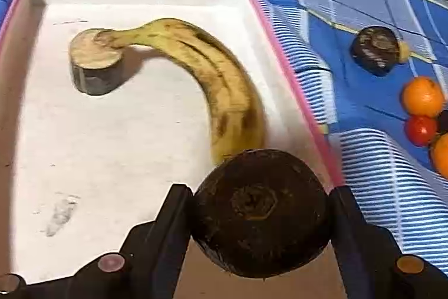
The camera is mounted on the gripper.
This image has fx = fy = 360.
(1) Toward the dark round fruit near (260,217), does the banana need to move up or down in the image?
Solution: Down.
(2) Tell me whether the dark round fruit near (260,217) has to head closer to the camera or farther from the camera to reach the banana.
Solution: Farther.
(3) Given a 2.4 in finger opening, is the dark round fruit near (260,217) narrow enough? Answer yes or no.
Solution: Yes.
